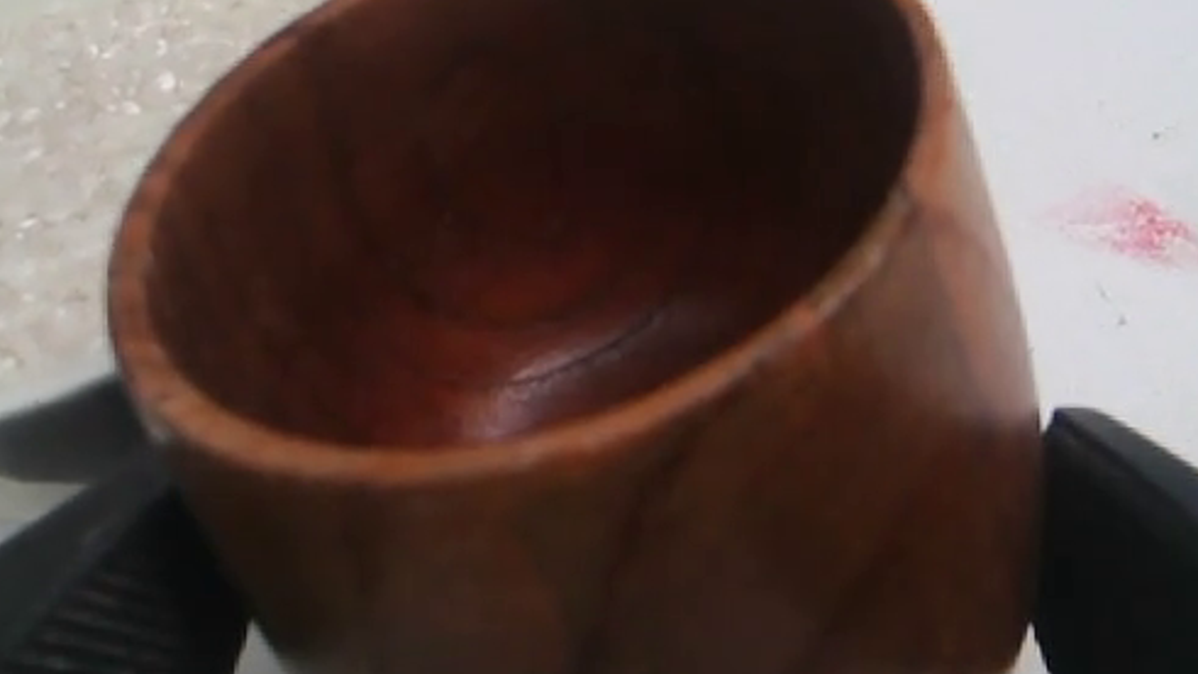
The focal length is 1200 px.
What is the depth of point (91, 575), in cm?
8.9
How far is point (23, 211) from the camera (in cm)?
15.9
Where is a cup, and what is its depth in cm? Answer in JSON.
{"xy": [567, 333], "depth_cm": 13.8}
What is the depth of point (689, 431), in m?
0.070
